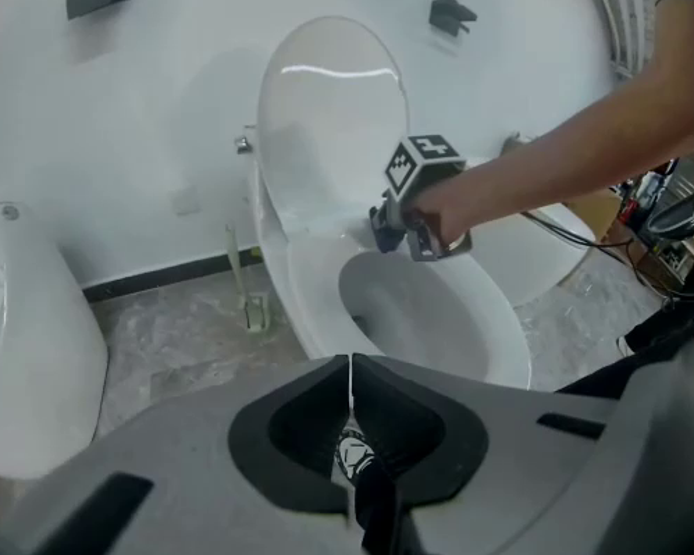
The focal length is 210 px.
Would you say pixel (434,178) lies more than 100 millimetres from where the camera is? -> yes
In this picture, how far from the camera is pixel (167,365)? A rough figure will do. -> about 553 millimetres
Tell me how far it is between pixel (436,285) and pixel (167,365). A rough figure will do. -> about 832 millimetres
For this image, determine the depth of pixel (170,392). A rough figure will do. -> about 501 millimetres
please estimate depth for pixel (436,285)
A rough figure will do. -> about 415 millimetres
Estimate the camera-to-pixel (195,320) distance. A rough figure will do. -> about 676 millimetres
